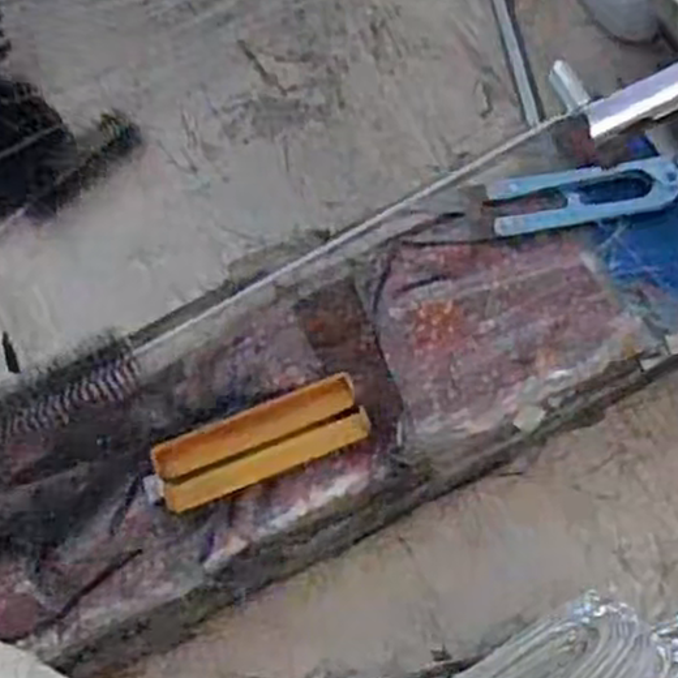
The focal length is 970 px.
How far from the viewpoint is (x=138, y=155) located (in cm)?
43.3

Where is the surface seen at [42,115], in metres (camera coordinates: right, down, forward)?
(-0.128, -0.097, 0.433)

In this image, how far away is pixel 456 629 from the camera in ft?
1.182

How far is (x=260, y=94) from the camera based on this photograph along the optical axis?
439mm

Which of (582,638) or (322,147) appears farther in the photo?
(322,147)

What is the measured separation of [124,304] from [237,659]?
15.3 centimetres

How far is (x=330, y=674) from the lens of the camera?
0.357 m

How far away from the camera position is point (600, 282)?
34.9 cm

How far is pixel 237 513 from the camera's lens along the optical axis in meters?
0.338

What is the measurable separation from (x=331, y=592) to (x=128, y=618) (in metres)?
0.078

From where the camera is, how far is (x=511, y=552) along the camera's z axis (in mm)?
367

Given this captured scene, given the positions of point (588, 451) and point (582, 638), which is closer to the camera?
point (582, 638)

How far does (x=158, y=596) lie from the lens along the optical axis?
1.078 feet

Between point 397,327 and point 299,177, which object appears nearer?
point 397,327

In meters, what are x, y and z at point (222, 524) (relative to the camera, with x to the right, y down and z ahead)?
(-0.040, 0.064, 0.336)

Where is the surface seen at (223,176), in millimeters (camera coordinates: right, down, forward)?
(-50, -70, 428)

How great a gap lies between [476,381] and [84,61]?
0.234m

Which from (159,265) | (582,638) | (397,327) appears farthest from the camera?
(159,265)

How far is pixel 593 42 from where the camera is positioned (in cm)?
43.8

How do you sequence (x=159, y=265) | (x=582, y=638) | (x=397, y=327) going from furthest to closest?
(x=159, y=265)
(x=397, y=327)
(x=582, y=638)

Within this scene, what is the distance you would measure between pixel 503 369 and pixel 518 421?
20 mm

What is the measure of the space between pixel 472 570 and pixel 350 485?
69 mm

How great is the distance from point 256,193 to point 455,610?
7.64 inches
